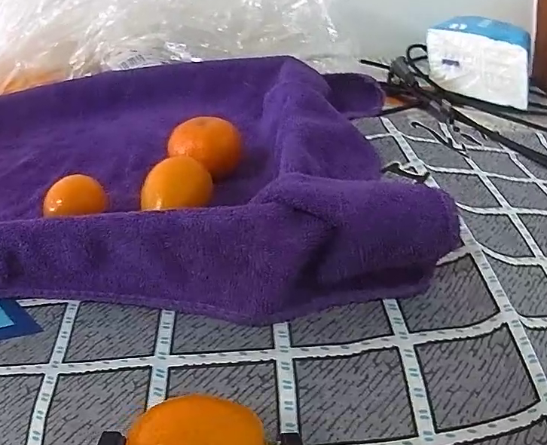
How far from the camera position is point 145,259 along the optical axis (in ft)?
0.55

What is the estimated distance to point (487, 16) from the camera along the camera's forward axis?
481 mm

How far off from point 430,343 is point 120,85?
0.965 feet

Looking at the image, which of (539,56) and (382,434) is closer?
(382,434)

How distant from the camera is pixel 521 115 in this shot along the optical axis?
1.148 ft

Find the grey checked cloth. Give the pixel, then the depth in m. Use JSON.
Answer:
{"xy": [380, 372], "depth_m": 0.145}

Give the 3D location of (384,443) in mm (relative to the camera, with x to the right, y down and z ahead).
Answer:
(35, 63, 124)

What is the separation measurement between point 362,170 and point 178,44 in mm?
226

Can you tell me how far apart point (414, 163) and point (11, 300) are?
0.716 ft

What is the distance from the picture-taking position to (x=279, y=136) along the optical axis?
23.4 centimetres

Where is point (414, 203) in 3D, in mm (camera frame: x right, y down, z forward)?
(48, -8, 153)

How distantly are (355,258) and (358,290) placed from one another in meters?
0.02

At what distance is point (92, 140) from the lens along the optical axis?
0.31 metres

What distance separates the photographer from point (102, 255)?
17.0cm

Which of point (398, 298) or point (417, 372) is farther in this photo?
point (398, 298)

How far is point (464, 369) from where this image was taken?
0.464ft

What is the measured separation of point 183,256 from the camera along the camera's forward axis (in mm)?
166

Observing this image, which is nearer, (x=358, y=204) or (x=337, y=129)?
(x=358, y=204)
